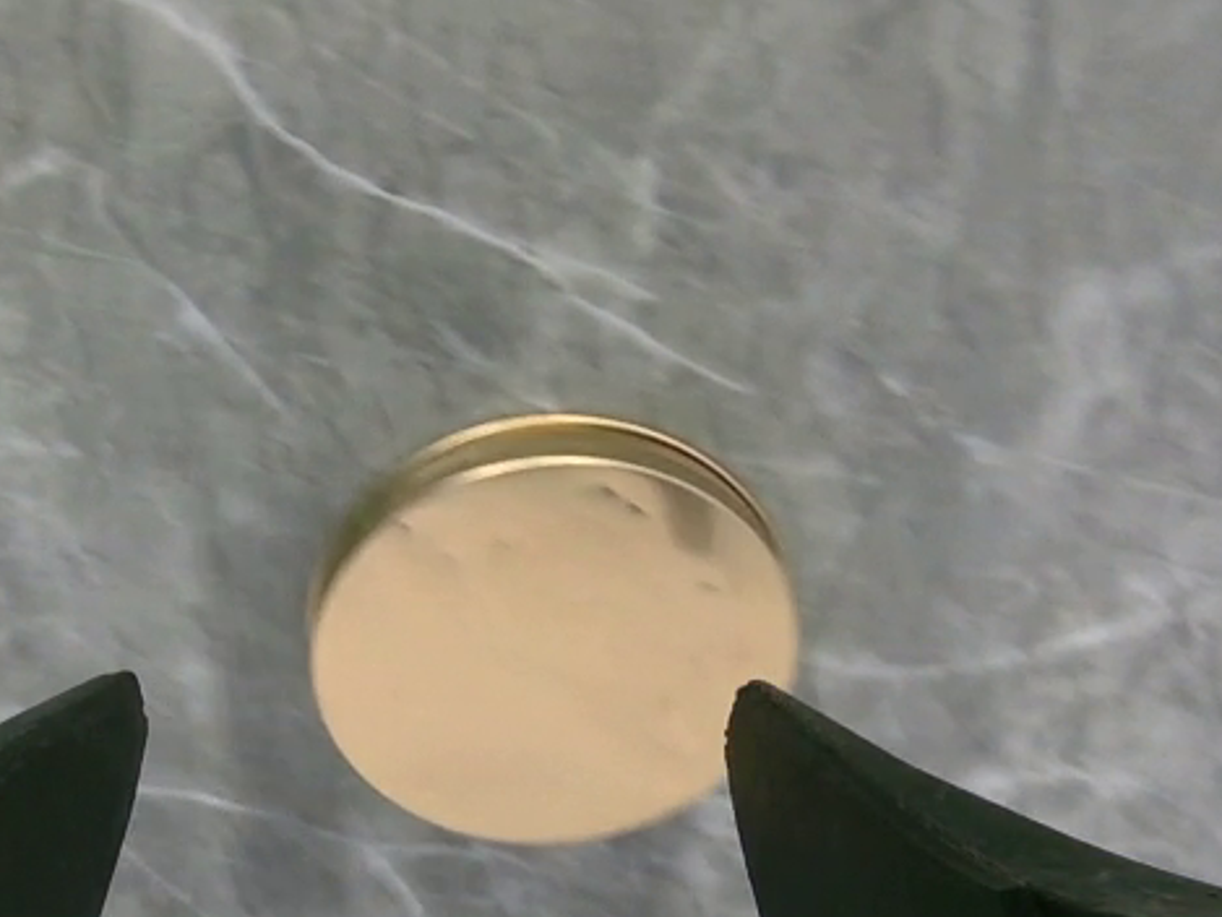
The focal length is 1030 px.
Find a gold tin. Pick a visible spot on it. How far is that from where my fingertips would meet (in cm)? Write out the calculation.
Where the fingertips would meet: at (426, 703), depth ≈ 14.9 cm
Gold tin: at (551, 600), depth ≈ 16.5 cm
Forward = object depth − fingertip depth = 16.5 − 14.9 = 1.6 cm
Right of the fingertips ≈ 1.9 cm
Down from the fingertips ≈ -1.5 cm
Total distance = √(forward² + right² + down²) = √(1.6² + 1.9² + (-1.5)²) = 2.9 cm
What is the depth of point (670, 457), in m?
0.160
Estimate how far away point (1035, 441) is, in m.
0.163
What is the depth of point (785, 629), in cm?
17.0
